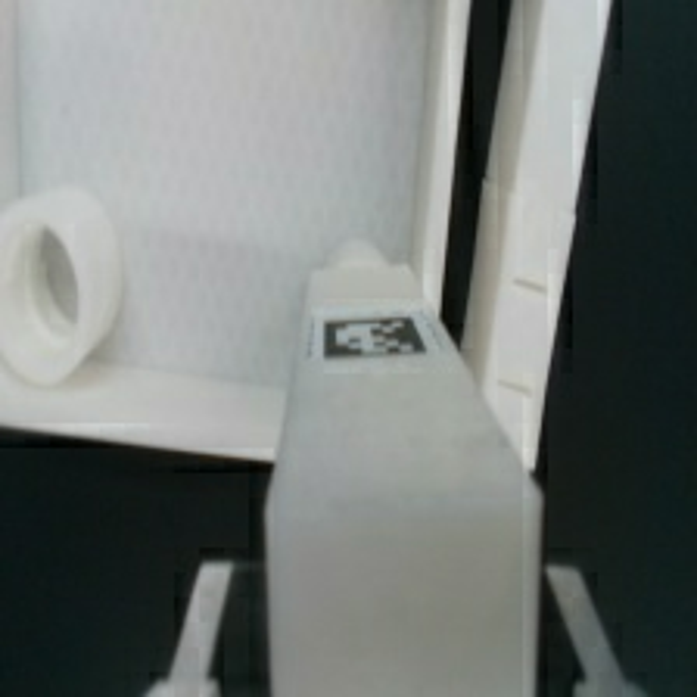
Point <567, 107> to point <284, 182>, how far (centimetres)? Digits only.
9.5
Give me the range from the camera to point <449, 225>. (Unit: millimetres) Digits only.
184
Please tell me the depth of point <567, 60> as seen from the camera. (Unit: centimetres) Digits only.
15.2
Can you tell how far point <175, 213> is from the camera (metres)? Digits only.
0.177
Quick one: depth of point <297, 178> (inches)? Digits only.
7.0
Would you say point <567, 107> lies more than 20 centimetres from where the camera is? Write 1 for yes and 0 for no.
0
